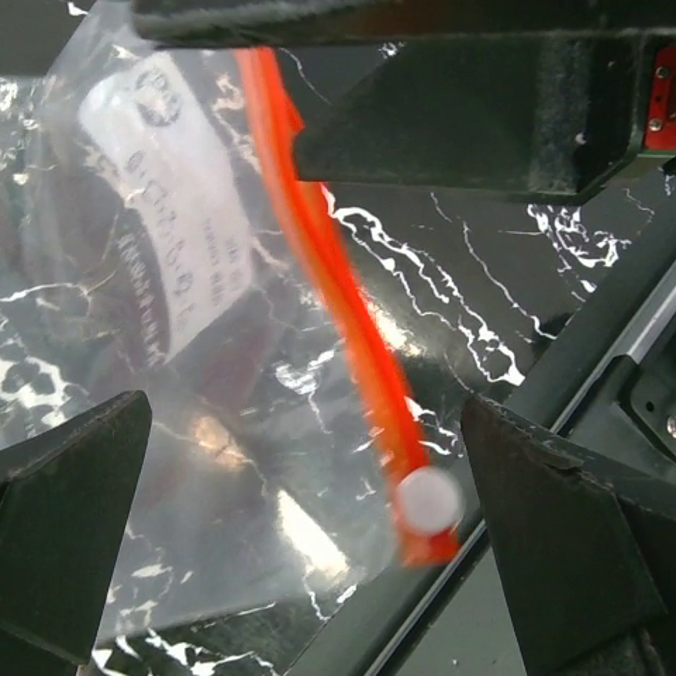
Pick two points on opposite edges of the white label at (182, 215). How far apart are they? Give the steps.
Actual span ≈ 14.3 cm
Endpoints: (130, 69), (218, 316)
Apparent span = √((218 - 130)² + (316 - 69)²) = 262 px
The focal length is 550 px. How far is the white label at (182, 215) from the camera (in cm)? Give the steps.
Depth = focal length · actual span / apparent span = 550 · 14.3 / 262 = 30.0 cm
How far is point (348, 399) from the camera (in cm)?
28.5
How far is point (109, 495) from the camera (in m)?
0.122
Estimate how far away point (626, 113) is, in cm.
11.2
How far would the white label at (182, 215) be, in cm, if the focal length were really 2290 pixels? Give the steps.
Depth = focal length · actual span / apparent span = 2290 · 14.3 / 262 = 125.0 cm
